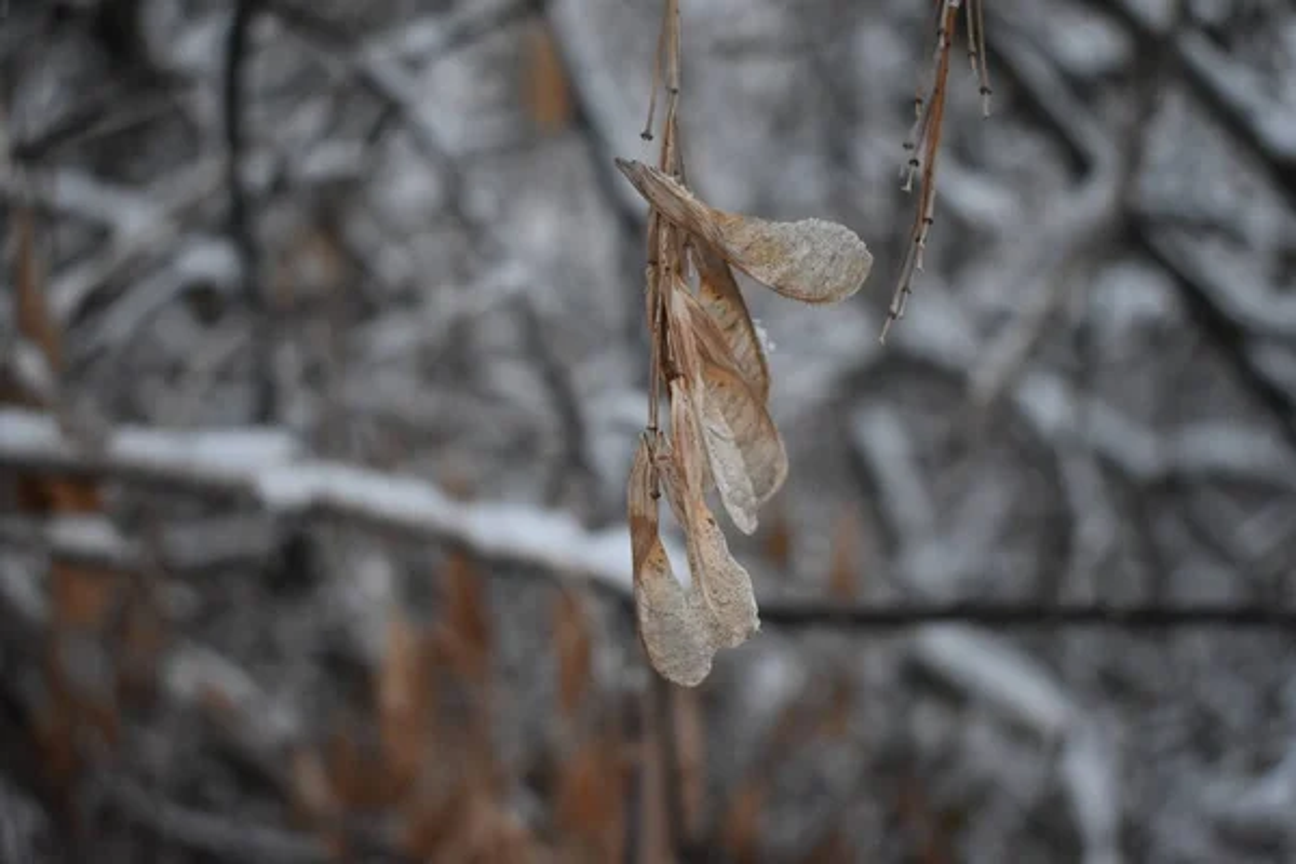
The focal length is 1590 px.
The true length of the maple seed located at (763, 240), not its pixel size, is 33 mm.
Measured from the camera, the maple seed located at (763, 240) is 192 mm away.
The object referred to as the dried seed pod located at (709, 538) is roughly 33 mm long.
